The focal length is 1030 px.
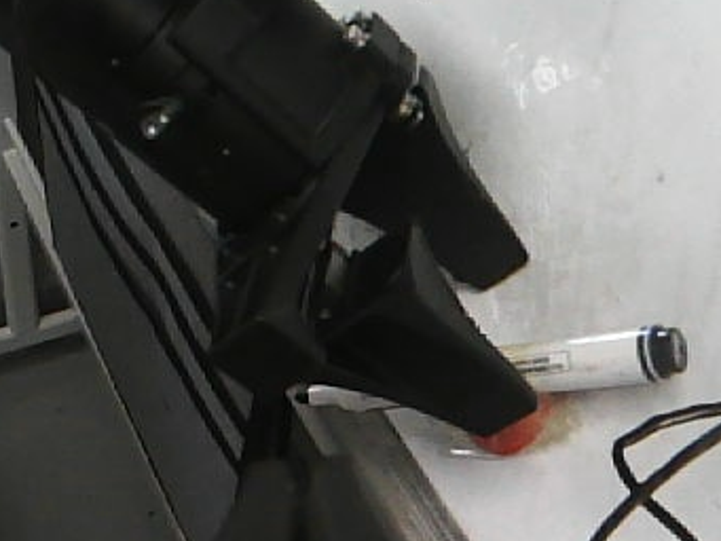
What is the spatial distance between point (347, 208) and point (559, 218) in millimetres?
68

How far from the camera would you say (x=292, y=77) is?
26.1 cm

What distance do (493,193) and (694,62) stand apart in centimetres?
7.4

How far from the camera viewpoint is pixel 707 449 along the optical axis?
0.292 m

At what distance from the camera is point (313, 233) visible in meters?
0.251

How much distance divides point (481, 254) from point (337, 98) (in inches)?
3.71

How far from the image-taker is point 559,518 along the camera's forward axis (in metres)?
0.313

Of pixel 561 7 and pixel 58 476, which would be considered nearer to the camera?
pixel 561 7

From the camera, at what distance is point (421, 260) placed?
10.62 inches

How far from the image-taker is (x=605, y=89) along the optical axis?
333 millimetres

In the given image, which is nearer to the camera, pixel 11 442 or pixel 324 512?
pixel 324 512

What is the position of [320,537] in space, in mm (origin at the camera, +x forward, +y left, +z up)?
(92, 4, -24)

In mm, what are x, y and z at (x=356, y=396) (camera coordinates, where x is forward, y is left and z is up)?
(332, 1, -40)

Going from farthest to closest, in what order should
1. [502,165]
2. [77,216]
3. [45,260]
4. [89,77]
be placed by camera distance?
1. [45,260]
2. [77,216]
3. [502,165]
4. [89,77]

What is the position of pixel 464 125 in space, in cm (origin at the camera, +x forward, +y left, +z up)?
(36.3, -3.6, 5.1)

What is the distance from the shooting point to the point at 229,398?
58.8cm

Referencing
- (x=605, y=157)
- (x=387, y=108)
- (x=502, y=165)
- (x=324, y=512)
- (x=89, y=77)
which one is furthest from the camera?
(x=502, y=165)

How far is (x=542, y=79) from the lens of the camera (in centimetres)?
34.8

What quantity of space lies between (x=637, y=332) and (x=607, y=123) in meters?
0.076

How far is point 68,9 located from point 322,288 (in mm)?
93

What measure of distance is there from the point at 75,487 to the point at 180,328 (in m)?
0.726

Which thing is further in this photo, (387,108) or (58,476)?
(58,476)

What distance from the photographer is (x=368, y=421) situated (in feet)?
1.179
